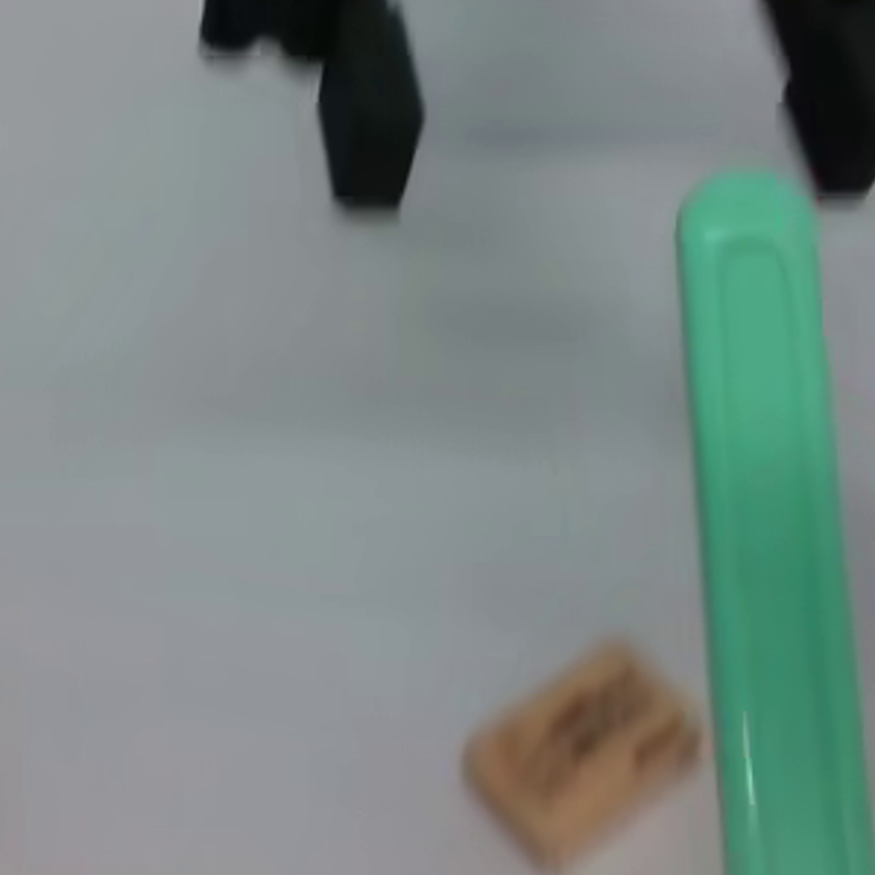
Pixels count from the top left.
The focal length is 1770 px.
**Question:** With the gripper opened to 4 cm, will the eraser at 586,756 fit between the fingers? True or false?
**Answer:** True

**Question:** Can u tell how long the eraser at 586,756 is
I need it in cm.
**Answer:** 3.5

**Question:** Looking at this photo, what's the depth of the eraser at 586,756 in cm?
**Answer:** 27.4

